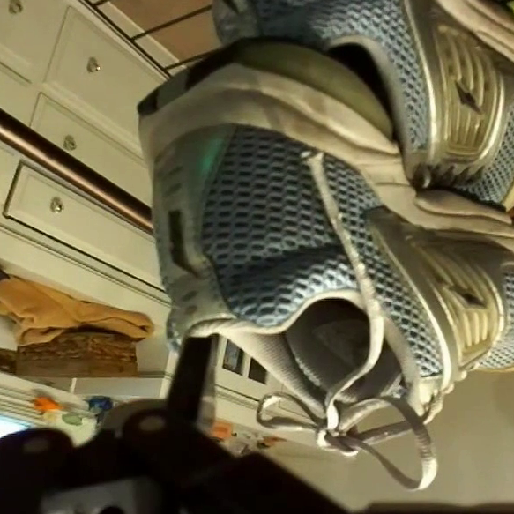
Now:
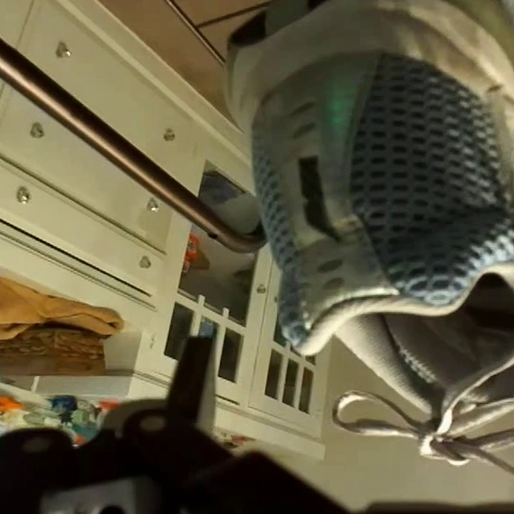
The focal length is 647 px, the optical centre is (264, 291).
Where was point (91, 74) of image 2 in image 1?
[120, 87]
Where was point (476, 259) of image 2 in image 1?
[303, 289]
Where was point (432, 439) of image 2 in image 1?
[326, 433]
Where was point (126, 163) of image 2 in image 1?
[99, 194]
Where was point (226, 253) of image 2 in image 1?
hidden
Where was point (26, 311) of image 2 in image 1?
[62, 316]
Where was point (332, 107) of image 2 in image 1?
[194, 171]
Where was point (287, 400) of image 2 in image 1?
hidden
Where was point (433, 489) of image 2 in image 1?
[464, 490]
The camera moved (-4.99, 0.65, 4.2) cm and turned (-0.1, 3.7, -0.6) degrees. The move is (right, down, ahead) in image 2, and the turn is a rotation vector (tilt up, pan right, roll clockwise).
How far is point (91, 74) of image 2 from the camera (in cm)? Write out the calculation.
Match in image 1: (120, 87)
Lens distortion: small
With the camera's turn undone = (120, 87) rotated by (0.1, -3.7, 0.6) degrees = (78, 81)
Shift in x = 78 - 91 = -13 px
Pixels from centre = 78 - 264 = -186 px
Depth = (focal length · move right - pixels from centre · move ahead) / shift = (647 · (-4.99) - (-186) · 4.2) / (-13) = (-3228.53 - (-781.2)) / (-13) = -2447.33 / (-13) = 188.3 cm
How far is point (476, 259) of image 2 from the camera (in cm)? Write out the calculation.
Match in image 1: (303, 289)
Lens distortion: small
With the camera's turn undone = (303, 289) rotated by (0.1, -3.7, 0.6) degrees = (261, 288)
Shift in x = 261 - 476 = -215 px
Pixels from centre = 261 - 264 = -3 px
Depth = (focal length · move right - pixels from centre · move ahead) / shift = (647 · (-4.99) - (-3) · 4.2) / (-215) = (-3228.53 - (-12.6)) / (-215) = -3215.93 / (-215) = 15.0 cm
